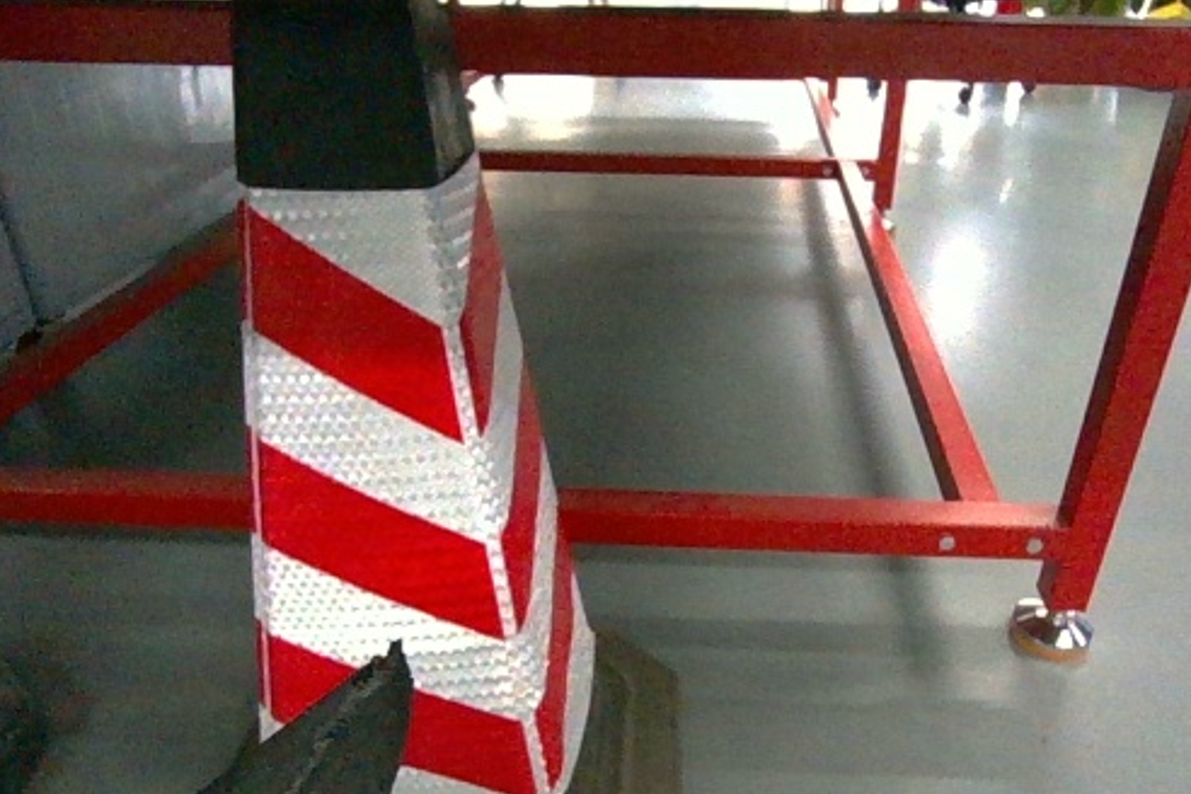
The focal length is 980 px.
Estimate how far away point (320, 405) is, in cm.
52.5
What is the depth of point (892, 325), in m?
1.315
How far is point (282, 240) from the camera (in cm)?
48.9
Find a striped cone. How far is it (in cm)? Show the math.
Location: (407, 526)
Edges: (245, 386), (523, 370)
Apparent span = sqrt((523 - 245)**2 + (386 - 370)**2) = 278 px
Actual span ~ 16.1 cm
Distance = focal length * actual span / apparent span = 980 * 16.1 / 278 = 56.8 cm
